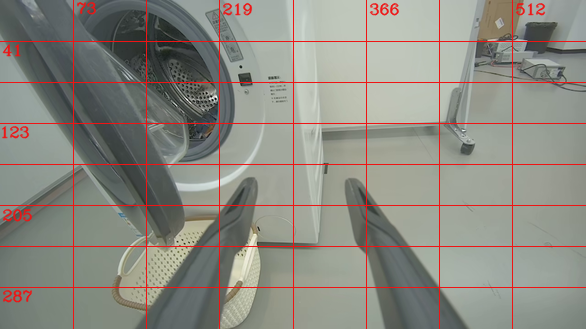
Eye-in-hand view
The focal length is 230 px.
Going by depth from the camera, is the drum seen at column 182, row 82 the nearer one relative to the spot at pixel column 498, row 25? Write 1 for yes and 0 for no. 1
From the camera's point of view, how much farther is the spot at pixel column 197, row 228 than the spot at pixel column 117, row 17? That's about 16.2 centimeters.
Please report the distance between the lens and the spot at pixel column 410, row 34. Around 80.8 centimeters.
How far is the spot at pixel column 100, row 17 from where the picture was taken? About 36.1 centimeters from the camera.
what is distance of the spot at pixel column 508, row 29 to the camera Roughly 209.2 centimeters.
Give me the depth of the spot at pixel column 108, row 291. The depth is 57.1 centimeters.
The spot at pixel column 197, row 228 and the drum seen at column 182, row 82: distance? I'd say 48.8 centimeters.
